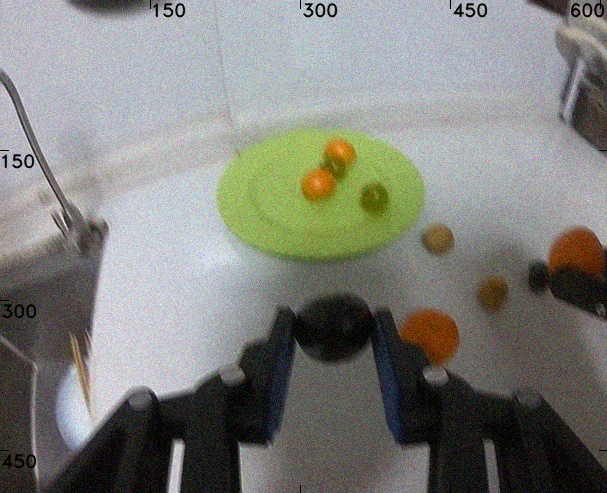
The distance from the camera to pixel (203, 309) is 24.7 centimetres.
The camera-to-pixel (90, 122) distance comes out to 31.1 centimetres.
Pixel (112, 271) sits 28.1 centimetres from the camera.
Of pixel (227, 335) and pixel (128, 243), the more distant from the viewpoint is pixel (128, 243).
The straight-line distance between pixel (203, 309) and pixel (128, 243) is 13.7 centimetres.
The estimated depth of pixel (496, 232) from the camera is 28.2 centimetres.
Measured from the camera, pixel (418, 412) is 6.5 centimetres away.
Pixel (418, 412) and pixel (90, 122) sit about 43.9 centimetres from each other.
